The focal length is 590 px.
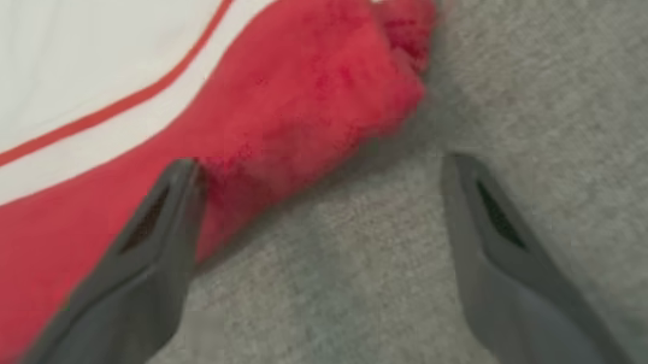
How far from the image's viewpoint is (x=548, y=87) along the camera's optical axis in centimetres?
9.1

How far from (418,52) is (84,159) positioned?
86mm

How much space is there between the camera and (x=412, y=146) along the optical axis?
0.338 ft

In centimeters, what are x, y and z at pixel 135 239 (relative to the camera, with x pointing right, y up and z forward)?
(-2.8, -0.8, 8.9)

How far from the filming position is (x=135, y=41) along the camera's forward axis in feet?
0.46

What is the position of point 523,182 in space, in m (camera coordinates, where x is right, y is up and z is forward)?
(0.030, 0.000, 0.091)

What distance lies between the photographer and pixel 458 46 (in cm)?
10.1

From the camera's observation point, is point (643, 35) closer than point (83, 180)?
Yes

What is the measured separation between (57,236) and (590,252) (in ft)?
0.38

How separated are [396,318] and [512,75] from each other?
0.04 metres

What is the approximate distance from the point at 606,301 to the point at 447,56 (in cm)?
4.5

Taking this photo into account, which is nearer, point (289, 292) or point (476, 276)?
point (476, 276)

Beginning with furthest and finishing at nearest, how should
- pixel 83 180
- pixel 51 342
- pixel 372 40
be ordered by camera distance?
pixel 83 180 → pixel 372 40 → pixel 51 342

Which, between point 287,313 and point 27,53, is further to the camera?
point 27,53

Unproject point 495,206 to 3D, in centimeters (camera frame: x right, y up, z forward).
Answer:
(2.5, -0.3, 8.7)

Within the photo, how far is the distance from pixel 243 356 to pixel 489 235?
0.186 feet

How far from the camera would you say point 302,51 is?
10.1 centimetres

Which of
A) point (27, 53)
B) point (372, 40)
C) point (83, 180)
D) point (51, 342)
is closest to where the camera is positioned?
point (51, 342)

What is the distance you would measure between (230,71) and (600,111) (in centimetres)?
6.3

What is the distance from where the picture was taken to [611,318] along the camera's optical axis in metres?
0.08

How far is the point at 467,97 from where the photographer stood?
9.8cm

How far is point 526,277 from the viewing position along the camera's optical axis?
80mm

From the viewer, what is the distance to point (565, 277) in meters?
0.08
